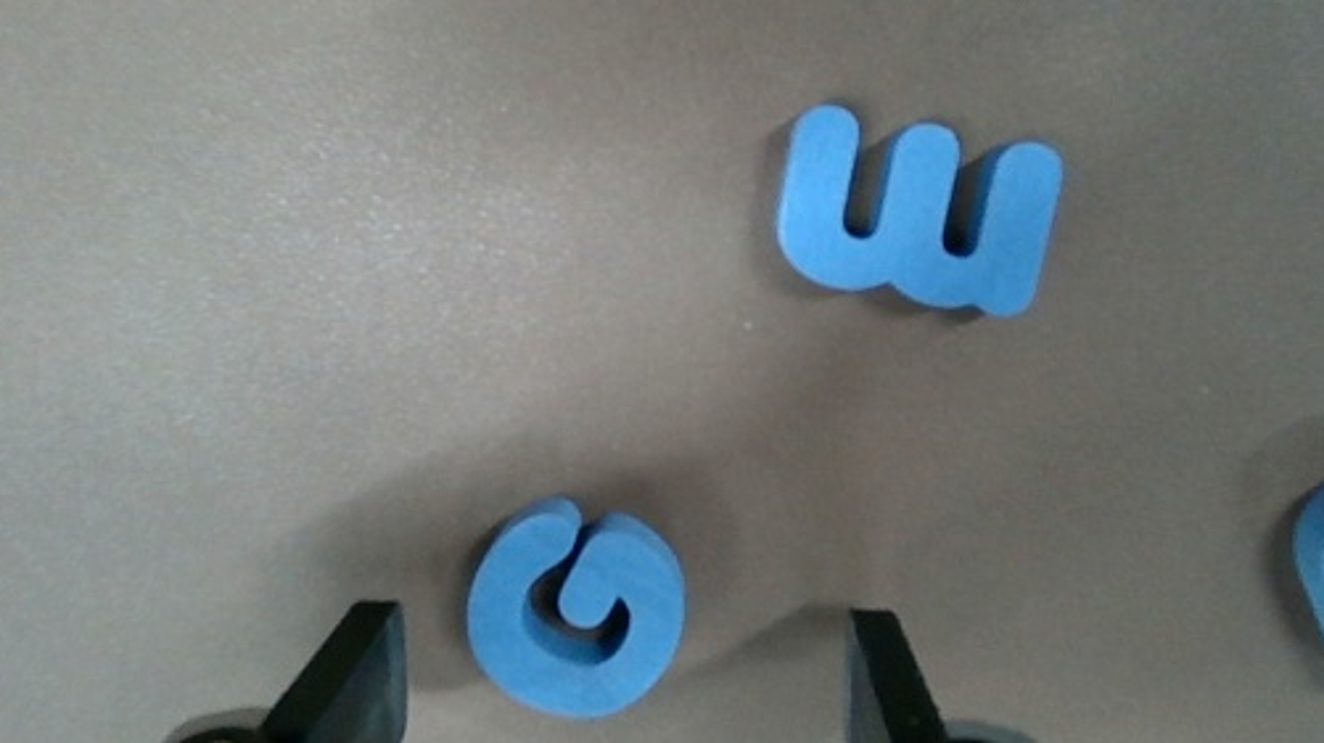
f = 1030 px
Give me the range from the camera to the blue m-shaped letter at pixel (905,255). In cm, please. about 14.1 cm
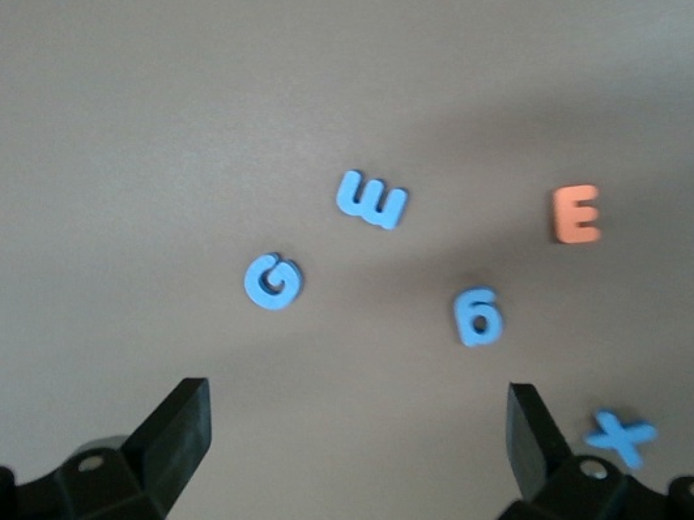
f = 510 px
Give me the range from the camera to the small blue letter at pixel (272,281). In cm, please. about 29.8 cm
